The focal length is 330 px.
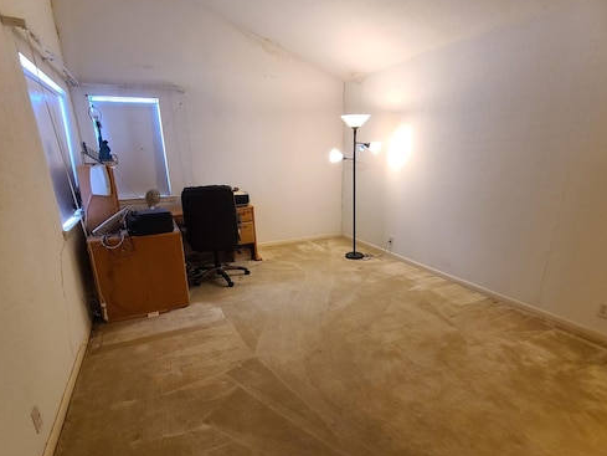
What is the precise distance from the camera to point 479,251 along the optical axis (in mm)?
3055

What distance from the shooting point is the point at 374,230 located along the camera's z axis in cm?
444

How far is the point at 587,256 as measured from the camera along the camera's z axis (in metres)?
2.30

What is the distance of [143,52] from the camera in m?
3.62

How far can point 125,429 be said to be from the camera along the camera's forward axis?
156cm

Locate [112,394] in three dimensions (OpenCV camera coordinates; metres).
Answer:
(-1.09, 0.95, 1.81)

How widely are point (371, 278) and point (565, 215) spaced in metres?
1.68

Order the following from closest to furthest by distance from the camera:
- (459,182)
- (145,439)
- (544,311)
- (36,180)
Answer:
(145,439), (36,180), (544,311), (459,182)

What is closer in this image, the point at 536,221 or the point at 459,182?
the point at 536,221

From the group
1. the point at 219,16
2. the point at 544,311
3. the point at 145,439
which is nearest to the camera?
the point at 145,439

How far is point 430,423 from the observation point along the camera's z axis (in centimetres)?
158

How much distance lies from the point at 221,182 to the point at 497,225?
3.08 metres

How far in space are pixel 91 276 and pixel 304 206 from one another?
9.21 feet

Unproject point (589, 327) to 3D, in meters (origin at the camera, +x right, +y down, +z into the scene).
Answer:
(2.03, 0.71, 2.31)

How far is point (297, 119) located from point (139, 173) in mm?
2083

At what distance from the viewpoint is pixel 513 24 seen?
103 inches

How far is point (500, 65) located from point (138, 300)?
3489mm

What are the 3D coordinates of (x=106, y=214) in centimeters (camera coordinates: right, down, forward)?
(-175, -11, 293)

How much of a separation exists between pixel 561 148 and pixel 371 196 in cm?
222

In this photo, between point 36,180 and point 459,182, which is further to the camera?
point 459,182

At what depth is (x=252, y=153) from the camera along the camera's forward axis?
4323mm

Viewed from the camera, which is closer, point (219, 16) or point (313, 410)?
point (313, 410)

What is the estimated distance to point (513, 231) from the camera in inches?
109
